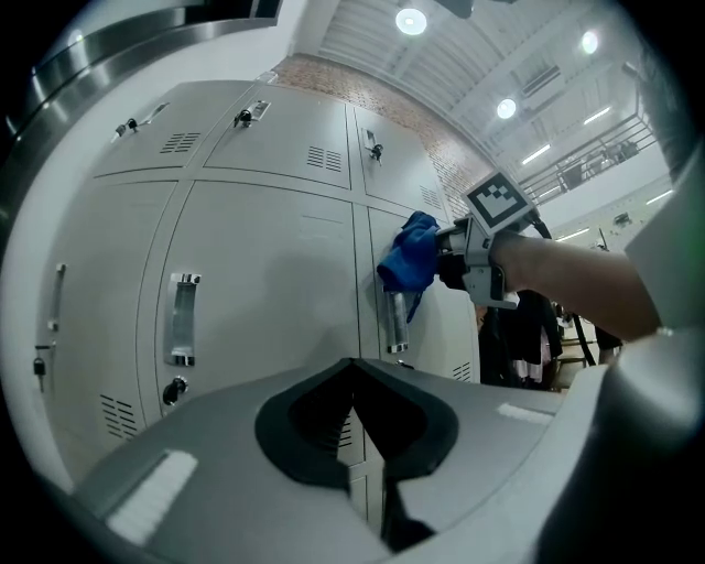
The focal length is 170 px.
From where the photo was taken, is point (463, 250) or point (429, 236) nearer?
point (463, 250)

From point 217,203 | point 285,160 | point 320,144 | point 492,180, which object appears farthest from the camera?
point 320,144

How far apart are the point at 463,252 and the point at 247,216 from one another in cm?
29.3

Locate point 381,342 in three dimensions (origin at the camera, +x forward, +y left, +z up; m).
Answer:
(0.234, -0.041, -0.090)

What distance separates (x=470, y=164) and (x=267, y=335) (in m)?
4.305

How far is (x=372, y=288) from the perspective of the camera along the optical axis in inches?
9.90

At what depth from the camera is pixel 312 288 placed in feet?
0.699

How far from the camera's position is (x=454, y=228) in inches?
7.47

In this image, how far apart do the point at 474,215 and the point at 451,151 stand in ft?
12.101

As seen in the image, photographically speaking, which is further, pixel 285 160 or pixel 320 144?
pixel 320 144

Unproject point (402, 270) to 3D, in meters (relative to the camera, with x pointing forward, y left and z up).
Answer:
(0.221, -0.067, 0.014)

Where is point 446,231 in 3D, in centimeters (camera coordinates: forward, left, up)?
(19.9, -12.3, 6.5)

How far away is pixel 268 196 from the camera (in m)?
0.218

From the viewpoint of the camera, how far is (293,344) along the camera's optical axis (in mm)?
186

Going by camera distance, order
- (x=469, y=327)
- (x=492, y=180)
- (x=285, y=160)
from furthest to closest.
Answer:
(x=469, y=327), (x=285, y=160), (x=492, y=180)

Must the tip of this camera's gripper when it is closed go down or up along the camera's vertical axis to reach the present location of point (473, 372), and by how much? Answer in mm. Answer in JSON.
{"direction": "down", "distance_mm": 158}

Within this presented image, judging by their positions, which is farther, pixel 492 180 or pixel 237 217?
pixel 237 217

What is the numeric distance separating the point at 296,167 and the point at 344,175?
9.1 cm

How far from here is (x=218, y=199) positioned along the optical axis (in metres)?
0.184

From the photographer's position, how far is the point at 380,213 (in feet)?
0.992

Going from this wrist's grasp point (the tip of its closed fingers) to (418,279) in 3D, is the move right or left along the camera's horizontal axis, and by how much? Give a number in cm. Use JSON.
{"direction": "right", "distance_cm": 7.9}

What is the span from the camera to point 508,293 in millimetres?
162

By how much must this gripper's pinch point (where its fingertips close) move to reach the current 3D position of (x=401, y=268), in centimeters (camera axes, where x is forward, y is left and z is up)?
(11.3, -5.8, 7.1)

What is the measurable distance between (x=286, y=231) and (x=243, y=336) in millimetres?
145

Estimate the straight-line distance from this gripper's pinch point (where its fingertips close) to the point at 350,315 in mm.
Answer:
116

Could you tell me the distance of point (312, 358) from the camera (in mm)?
190

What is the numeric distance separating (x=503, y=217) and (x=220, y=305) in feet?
1.071
